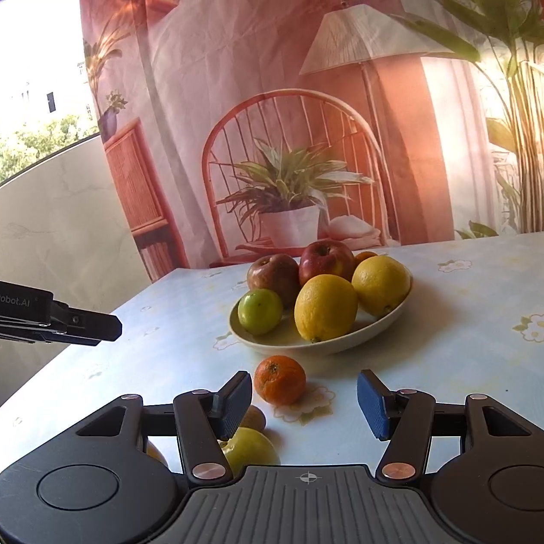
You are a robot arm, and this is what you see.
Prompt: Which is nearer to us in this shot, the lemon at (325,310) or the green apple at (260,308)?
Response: Between the lemon at (325,310) and the green apple at (260,308), the lens is nearest to the lemon.

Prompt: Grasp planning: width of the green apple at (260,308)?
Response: The span of the green apple at (260,308) from edge to edge is 46 mm.

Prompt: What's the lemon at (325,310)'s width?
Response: The lemon at (325,310) is approximately 53 mm in width.

